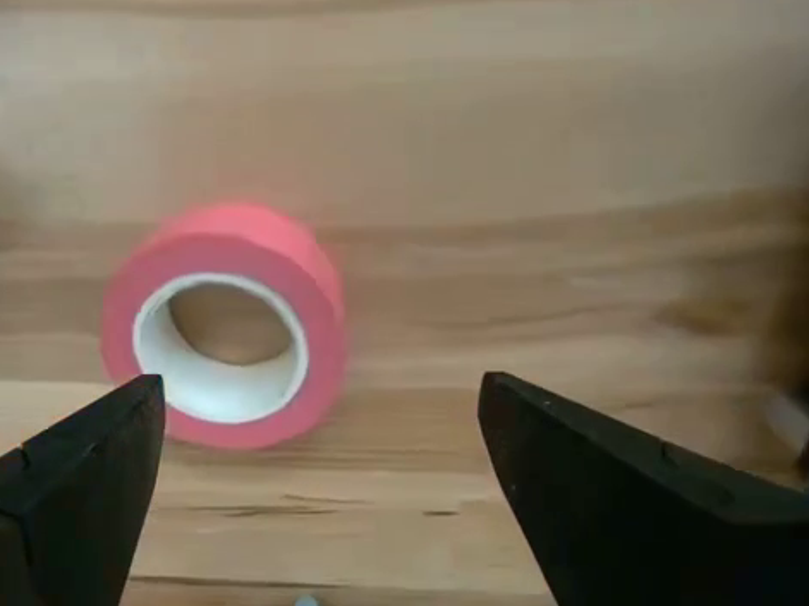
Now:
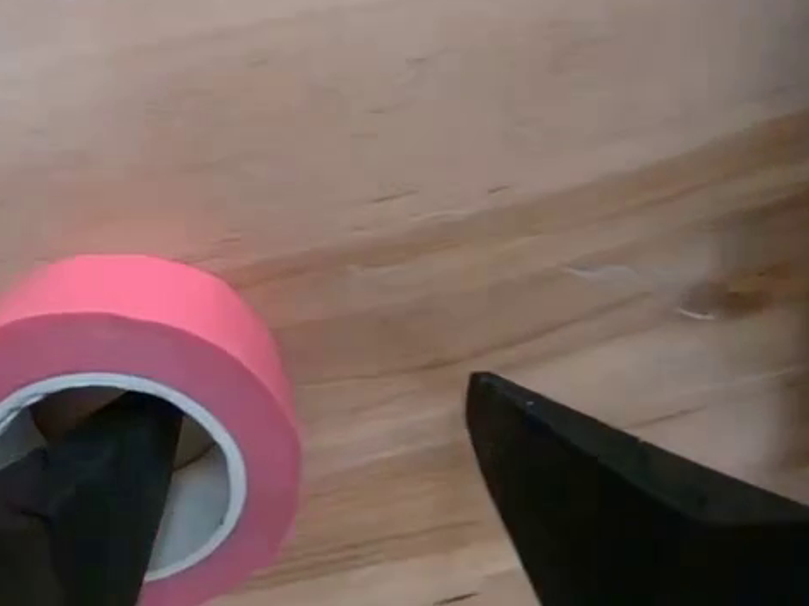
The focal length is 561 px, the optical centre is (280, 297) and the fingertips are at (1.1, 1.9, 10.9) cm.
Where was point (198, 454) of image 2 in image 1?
[281, 349]
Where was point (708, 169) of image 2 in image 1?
[692, 219]
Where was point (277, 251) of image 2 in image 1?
[355, 222]
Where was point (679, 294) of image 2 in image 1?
[653, 310]
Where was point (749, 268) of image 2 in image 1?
[720, 298]
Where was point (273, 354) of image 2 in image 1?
[340, 290]
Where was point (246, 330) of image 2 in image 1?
[326, 270]
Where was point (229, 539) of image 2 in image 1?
[284, 408]
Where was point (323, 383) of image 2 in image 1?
[368, 322]
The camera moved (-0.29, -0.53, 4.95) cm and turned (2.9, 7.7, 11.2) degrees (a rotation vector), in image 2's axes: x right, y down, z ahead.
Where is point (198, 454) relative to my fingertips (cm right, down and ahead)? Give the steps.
In image 1: (281, 349)
Lens distortion: small
Corrected for the turn = (281, 349) rotated by (-2.9, -7.7, -11.2) degrees = (218, 384)
Parallax in y = 384 - 454 = -70 px
Pixels from centre = 384 - 297 = 87 px
Depth = (focal length × move down - pixels from centre × move ahead) / parallax = (561 × (-0.53) - 87 × 4.95) / (-70) = (-297.33 - 430.65) / (-70) = -727.98 / (-70) = 10.4 cm
Right of the camera = (x - centre x) × depth / focal length = (198 - 280) × 10.4 / 561 = -1.5 cm
Down from the camera = (y - centre y) × depth / focal length = (454 - 297) × 10.4 / 561 = 2.9 cm
Offset = (right, down, depth) - fingertips = (-1.5, 2.9, 10.4) - (1.1, 1.9, 10.9) = (-2.6, 1.0, -0.5) cm
Is that point where the fingertips would close? maybe
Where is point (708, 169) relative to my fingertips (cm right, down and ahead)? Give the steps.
In image 1: (692, 219)
Lens distortion: small
Corrected for the turn = (692, 219) rotated by (-2.9, -7.7, -11.2) degrees = (566, 188)
Parallax in x = 566 - 708 = -142 px
Pixels from centre = 566 - 280 = 286 px
Depth = (focal length × move right - pixels from centre × move ahead) / parallax = (561 × (-0.29) - 286 × 4.95) / (-142) = (-162.69 - 1415.7) / (-142) = -1578.39 / (-142) = 11.1 cm
Right of the camera = (x - centre x) × depth / focal length = (708 - 280) × 11.1 / 561 = 8.5 cm
Down from the camera = (y - centre y) × depth / focal length = (169 - 297) × 11.1 / 561 = -2.5 cm
Offset = (right, down, depth) - fingertips = (8.5, -2.5, 11.1) - (1.1, 1.9, 10.9) = (7.4, -4.4, 0.2) cm
Is that point where the fingertips would close? no
